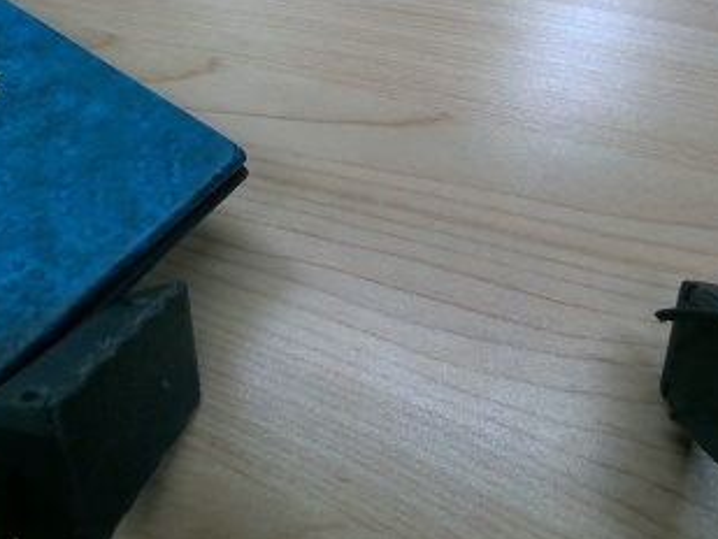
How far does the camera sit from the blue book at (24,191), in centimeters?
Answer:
8.7
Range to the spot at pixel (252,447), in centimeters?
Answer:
9.4
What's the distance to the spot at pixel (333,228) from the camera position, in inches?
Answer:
4.5
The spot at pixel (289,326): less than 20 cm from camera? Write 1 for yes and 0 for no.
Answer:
1
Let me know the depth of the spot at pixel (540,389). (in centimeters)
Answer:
9.5
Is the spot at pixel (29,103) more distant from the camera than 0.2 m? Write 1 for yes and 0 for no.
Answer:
0
